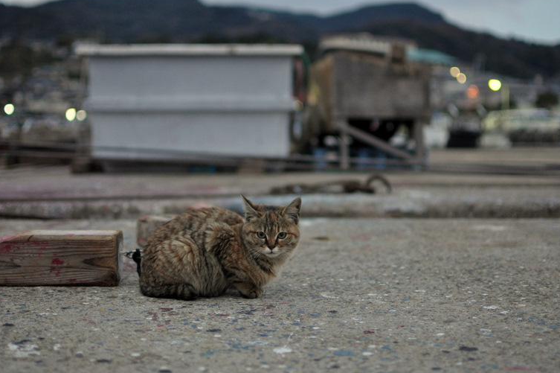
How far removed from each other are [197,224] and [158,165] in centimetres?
714

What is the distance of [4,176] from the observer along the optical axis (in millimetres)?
9592

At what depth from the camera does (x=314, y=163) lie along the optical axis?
1050cm

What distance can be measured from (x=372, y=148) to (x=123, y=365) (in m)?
9.94

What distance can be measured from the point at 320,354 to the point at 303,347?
97 mm

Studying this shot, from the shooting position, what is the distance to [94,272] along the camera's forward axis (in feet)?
9.82

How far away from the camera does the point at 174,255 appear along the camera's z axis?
282 cm

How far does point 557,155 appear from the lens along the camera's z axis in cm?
1530

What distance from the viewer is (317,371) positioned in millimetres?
1909

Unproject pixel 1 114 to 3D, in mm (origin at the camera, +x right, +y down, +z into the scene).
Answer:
(-7080, -1831, 13028)

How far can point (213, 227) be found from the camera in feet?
9.87

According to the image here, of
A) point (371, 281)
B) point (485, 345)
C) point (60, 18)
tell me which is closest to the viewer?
point (485, 345)

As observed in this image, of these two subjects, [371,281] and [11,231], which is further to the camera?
[11,231]

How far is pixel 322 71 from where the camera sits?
10.8 meters

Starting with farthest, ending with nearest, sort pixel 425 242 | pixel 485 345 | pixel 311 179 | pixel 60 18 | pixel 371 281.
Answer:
pixel 60 18
pixel 311 179
pixel 425 242
pixel 371 281
pixel 485 345

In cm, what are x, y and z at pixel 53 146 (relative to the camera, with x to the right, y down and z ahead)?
(-279, -49, 631)

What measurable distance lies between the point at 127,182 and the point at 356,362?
6789mm

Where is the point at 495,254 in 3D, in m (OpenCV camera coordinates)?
(1.64, 0.52, 3.90)

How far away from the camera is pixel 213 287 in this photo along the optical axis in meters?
2.97

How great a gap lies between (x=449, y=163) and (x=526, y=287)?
976 cm

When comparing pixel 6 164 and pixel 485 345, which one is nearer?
pixel 485 345

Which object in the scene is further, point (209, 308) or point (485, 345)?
point (209, 308)

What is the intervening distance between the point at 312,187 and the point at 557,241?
2704 mm
